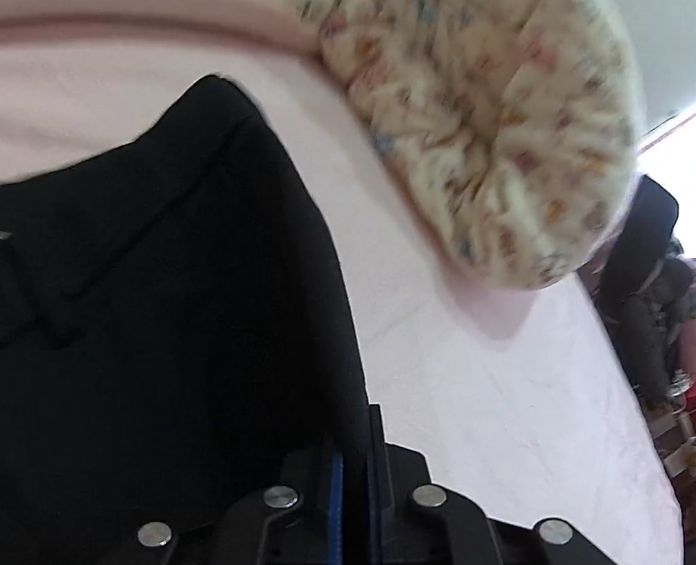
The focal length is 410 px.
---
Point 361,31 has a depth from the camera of 38.9 centimetres.
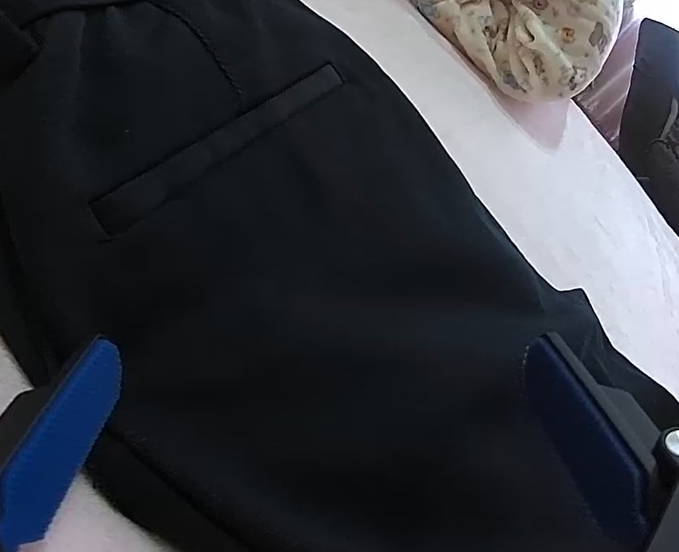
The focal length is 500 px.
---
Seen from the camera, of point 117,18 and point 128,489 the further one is point 117,18.
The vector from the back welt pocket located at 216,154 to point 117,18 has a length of 5.9 centimetres.
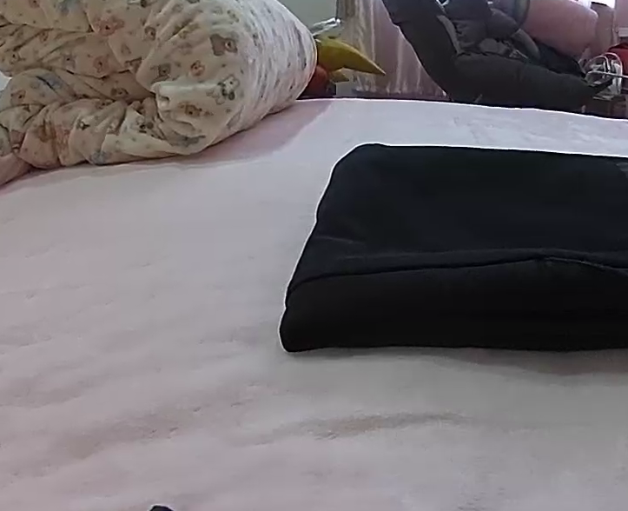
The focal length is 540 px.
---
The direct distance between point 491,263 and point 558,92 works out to 158.2 centimetres.
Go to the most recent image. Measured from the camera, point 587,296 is 21.7 centimetres away.
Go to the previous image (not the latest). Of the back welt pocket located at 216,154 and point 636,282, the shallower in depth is the back welt pocket located at 216,154.
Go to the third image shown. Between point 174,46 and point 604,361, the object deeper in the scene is point 174,46.
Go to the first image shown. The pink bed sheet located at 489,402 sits 36.1 centimetres from the camera.
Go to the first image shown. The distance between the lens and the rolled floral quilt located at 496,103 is 37.2 centimetres.
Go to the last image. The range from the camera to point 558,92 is 155.0 centimetres.
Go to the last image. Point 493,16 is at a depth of 152.4 centimetres.
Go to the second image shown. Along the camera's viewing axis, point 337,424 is 13.1 centimetres out.
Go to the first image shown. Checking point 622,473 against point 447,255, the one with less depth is point 447,255.
